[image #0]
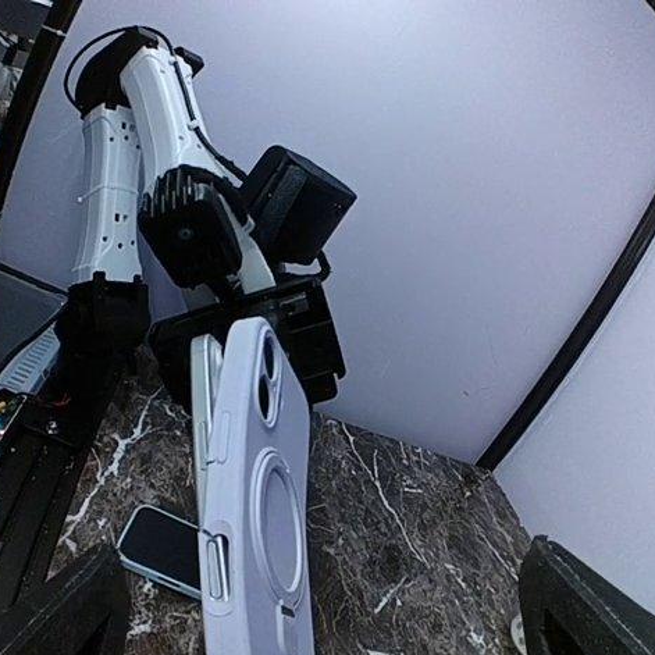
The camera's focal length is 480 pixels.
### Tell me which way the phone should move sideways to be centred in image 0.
right

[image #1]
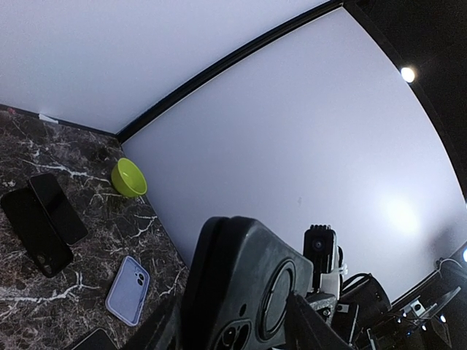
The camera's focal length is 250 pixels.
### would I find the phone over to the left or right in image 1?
left

